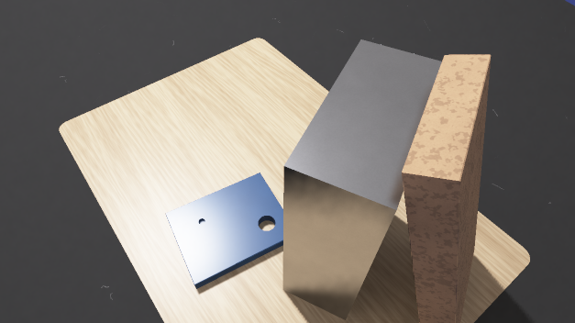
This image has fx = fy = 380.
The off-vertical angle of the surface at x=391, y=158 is 90°.
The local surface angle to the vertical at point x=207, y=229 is 89°.
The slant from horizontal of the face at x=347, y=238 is 90°.
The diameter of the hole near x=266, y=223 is 1.6 cm.
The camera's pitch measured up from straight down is 38°.
